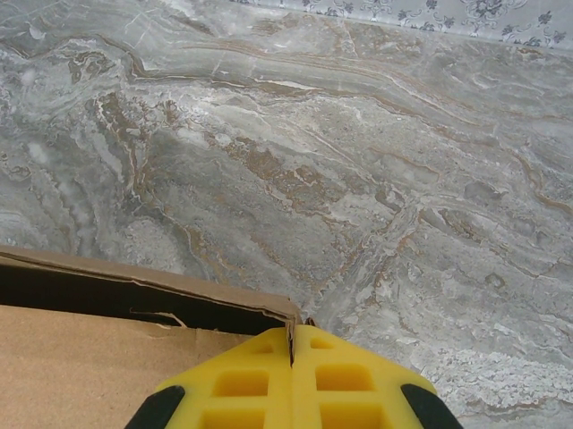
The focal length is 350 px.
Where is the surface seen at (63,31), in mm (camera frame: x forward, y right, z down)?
(417, -271, -222)

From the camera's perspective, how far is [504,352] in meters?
0.252

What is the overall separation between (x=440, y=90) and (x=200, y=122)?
0.244 metres

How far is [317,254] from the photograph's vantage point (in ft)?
0.952

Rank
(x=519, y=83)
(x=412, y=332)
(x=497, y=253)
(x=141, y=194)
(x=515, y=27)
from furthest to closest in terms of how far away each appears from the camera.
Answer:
(x=515, y=27), (x=519, y=83), (x=141, y=194), (x=497, y=253), (x=412, y=332)

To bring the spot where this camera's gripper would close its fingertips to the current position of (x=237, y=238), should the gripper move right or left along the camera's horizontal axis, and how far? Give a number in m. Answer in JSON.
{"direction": "left", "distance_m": 0.044}

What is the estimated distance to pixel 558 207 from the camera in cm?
29.5

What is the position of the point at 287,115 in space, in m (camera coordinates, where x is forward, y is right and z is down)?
(0.349, 0.000, -0.099)

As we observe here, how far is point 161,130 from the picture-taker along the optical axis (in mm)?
350

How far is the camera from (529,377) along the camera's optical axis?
245 millimetres

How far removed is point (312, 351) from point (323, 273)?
0.208 meters

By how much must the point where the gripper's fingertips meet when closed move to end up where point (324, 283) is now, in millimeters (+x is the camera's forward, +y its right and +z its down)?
(186, 28, 20)

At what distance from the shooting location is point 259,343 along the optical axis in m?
0.082

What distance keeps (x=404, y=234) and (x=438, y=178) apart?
0.065 metres

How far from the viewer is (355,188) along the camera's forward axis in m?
0.313

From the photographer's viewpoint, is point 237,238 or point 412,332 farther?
point 237,238

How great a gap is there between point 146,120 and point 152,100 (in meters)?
0.026

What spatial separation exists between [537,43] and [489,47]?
52mm

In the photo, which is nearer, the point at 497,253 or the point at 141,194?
the point at 497,253

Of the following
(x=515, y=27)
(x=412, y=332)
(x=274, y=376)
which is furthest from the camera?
(x=515, y=27)

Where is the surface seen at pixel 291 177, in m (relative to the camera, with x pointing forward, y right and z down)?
(0.321, 0.003, -0.034)

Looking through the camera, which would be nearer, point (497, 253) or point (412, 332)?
point (412, 332)

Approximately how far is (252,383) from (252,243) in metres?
0.225

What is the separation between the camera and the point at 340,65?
0.373 m

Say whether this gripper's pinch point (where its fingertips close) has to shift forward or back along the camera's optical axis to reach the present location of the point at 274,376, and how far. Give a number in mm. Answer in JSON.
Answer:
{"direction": "back", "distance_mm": 25}

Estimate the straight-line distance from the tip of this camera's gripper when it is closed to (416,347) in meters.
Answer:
0.199

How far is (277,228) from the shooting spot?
0.301m
